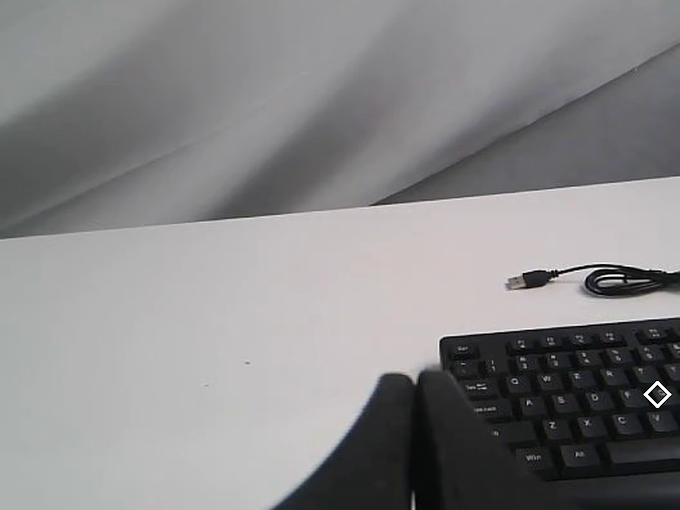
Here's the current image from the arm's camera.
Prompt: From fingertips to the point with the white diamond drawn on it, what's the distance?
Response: 28.8 cm

